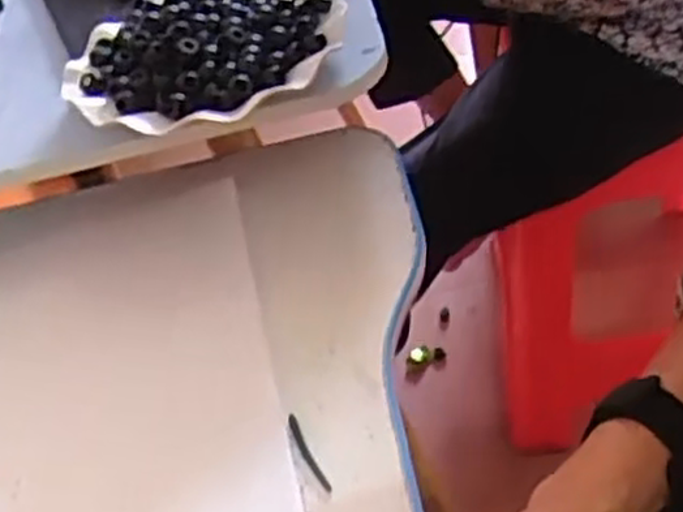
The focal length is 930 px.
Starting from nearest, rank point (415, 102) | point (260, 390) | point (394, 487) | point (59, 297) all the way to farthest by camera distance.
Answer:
1. point (394, 487)
2. point (260, 390)
3. point (59, 297)
4. point (415, 102)

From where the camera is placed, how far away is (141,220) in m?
0.673

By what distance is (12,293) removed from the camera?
2.102ft

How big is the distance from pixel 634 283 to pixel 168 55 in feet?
3.322

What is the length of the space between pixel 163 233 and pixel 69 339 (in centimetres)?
9.7

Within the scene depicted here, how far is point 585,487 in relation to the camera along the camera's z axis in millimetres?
353

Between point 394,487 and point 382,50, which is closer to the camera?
point 394,487

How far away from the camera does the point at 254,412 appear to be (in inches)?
20.98

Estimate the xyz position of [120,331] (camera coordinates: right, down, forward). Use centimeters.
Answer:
(-13.5, 4.7, 60.1)

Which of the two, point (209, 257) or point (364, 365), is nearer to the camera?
point (364, 365)

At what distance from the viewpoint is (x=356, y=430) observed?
518 mm

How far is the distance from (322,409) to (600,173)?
43.5 centimetres

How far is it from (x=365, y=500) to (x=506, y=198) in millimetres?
430

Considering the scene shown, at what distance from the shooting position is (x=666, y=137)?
2.744 feet

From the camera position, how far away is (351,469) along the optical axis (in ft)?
1.644

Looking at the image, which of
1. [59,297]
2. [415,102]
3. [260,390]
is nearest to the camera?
[260,390]

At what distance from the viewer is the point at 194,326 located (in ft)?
1.959

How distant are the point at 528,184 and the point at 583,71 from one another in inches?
4.55

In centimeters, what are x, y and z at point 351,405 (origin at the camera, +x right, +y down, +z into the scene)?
(0.6, 8.5, 53.1)

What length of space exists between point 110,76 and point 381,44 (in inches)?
7.09

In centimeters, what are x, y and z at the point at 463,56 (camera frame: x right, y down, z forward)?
(23.9, -39.1, 179.6)

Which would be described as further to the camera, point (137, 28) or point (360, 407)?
point (137, 28)

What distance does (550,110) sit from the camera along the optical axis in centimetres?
80.5
